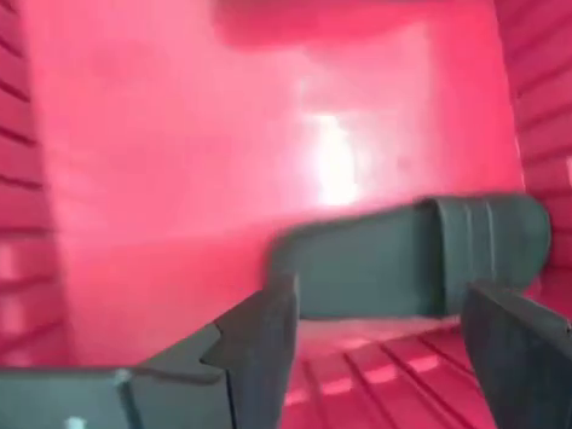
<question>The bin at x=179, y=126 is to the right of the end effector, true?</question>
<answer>nope</answer>
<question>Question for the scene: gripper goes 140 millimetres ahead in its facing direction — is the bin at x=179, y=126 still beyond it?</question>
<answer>yep</answer>
